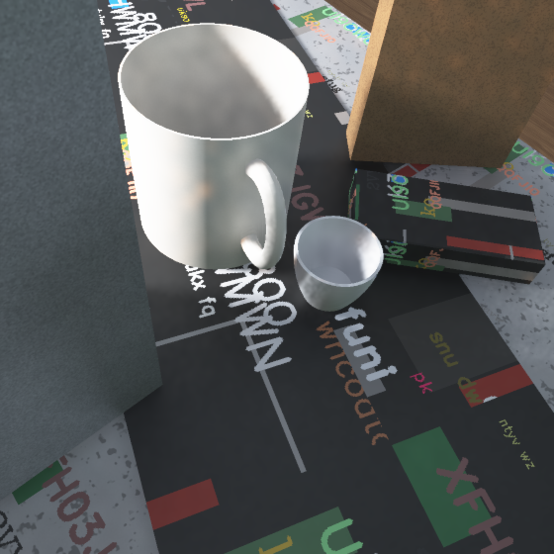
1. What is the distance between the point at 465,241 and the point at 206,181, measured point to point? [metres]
0.160 m
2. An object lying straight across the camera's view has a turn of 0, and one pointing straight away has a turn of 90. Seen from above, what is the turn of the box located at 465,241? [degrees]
7 deg
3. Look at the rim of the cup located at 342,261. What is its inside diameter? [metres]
0.044 m
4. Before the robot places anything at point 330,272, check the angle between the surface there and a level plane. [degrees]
1 deg
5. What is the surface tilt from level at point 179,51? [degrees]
90 deg
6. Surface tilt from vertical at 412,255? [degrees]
0 deg
